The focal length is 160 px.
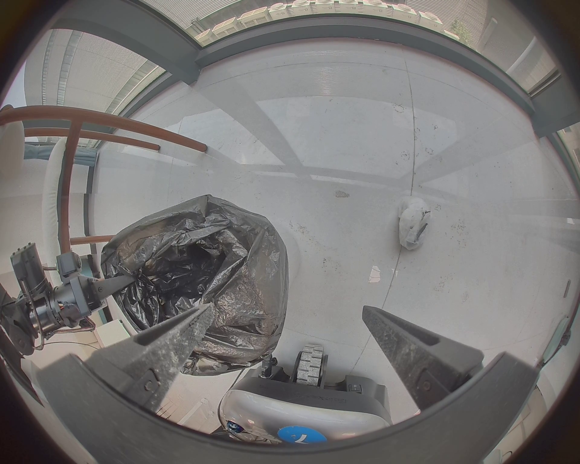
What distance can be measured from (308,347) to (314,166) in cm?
44.8

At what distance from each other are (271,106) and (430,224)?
0.485 m

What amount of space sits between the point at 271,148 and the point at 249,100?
0.595 ft

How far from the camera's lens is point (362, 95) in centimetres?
27.4

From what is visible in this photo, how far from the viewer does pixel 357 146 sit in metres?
0.301

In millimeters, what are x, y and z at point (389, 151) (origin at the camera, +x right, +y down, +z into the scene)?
(217, -176, 281)

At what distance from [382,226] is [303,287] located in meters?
0.237

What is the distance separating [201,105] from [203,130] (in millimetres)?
117

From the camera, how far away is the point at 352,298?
34.9cm

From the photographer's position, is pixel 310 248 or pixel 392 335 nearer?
pixel 392 335

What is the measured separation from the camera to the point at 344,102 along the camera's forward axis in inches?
11.42

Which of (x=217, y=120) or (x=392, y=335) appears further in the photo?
(x=217, y=120)

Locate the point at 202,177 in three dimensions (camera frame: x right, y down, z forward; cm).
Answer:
(-26.6, -16.9, 42.6)

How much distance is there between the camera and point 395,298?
31.8 cm

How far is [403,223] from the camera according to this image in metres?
0.257

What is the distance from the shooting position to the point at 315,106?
31.2 centimetres

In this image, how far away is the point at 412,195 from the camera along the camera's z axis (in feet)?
0.921

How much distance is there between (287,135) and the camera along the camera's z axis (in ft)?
1.123

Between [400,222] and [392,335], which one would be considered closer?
[392,335]

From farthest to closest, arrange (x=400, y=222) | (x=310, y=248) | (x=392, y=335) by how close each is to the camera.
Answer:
(x=310, y=248), (x=400, y=222), (x=392, y=335)

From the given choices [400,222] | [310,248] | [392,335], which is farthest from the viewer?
[310,248]

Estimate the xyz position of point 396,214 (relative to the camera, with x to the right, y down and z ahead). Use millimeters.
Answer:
(232, -39, 298)

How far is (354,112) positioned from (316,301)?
46.7cm
